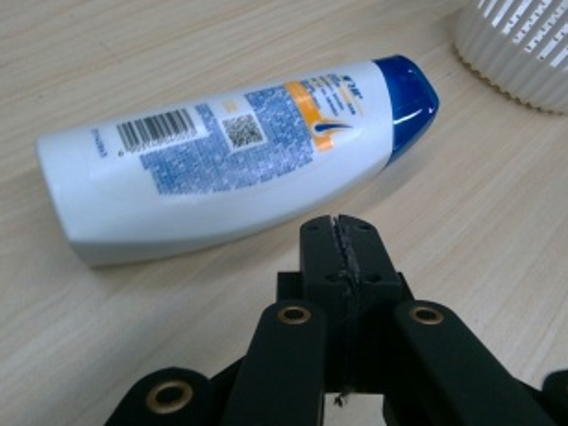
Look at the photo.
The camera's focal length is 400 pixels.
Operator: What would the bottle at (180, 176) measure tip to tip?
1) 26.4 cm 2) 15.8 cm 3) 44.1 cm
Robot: 2
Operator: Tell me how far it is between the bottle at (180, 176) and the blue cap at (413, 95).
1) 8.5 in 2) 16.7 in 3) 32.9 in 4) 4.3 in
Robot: 4
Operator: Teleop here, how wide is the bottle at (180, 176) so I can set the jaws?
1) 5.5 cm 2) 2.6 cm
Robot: 1
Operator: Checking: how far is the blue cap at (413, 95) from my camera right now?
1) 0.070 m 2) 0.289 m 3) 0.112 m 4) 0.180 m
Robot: 4
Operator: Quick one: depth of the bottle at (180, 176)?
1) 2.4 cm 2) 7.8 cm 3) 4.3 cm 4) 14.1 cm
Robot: 4
